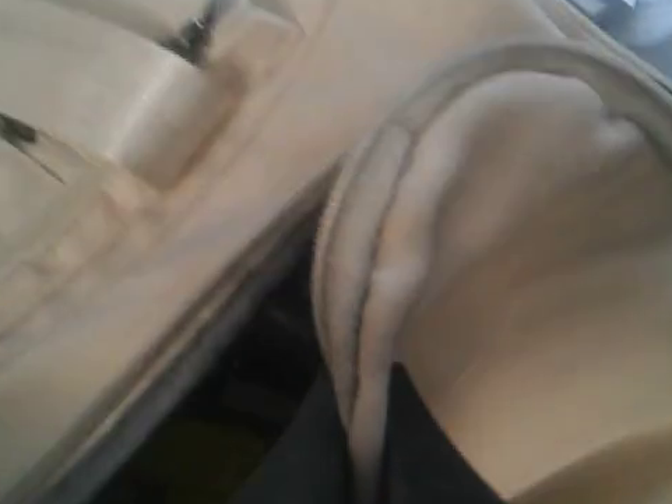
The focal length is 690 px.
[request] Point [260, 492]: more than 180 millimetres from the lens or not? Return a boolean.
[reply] false
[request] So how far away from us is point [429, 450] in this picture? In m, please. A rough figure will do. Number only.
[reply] 0.09
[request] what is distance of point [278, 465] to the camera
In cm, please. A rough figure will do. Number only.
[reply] 8
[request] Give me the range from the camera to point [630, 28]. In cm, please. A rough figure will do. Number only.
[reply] 156
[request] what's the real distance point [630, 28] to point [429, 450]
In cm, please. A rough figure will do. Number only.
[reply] 170
